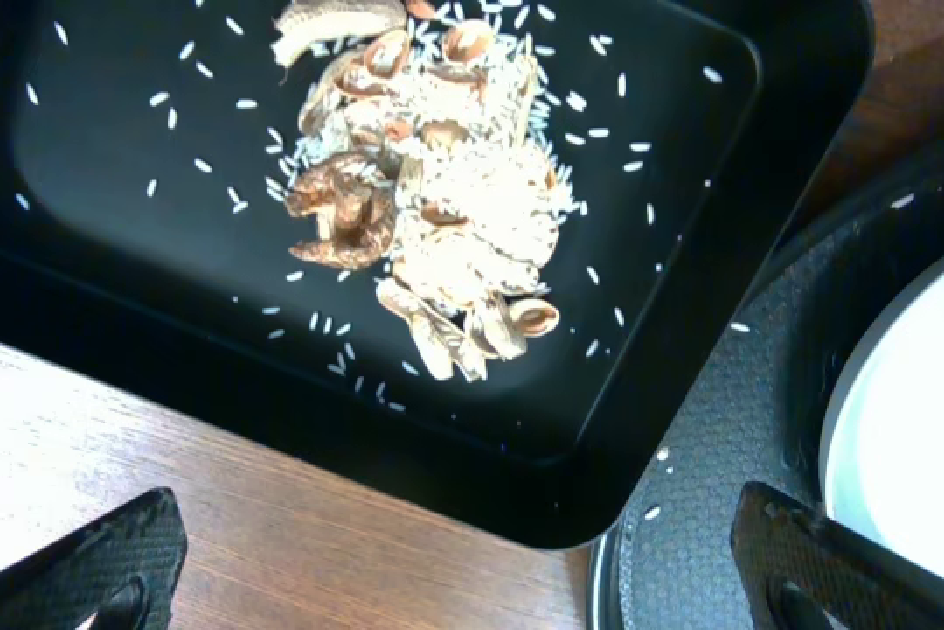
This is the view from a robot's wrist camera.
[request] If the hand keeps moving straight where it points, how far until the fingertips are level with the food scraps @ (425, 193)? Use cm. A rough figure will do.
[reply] About 11 centimetres along the axis.
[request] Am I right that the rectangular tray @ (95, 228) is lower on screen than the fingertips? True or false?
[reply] False.
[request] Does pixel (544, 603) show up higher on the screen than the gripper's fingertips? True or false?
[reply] False.
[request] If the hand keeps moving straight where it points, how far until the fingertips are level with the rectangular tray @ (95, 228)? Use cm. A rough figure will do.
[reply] About 13 centimetres along the axis.
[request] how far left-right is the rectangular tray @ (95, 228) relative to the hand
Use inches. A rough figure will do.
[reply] From here, 5 inches to the left.
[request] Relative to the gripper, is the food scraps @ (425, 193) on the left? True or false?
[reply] true
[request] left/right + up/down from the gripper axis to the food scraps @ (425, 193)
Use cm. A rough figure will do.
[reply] Move the gripper 1 centimetre to the left and 3 centimetres up.
